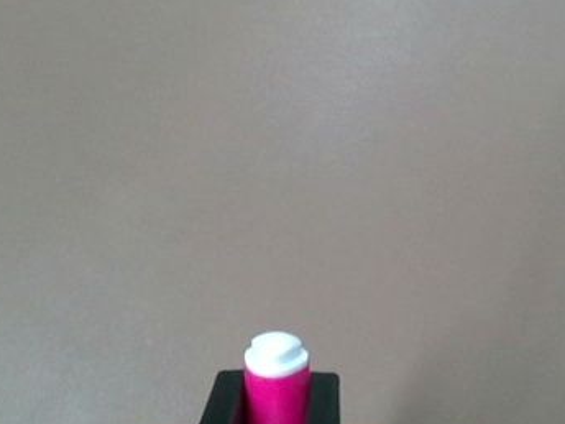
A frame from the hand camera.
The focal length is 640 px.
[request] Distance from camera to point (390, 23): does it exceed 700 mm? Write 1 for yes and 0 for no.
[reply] 0
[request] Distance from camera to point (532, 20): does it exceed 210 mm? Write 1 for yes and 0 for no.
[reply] 1
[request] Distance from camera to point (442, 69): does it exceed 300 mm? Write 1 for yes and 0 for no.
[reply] 1
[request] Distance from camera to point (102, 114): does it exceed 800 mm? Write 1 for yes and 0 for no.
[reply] 0
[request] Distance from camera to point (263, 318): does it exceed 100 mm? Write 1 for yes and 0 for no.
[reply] 1
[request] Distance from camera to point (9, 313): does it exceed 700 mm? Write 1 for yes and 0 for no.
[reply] 0
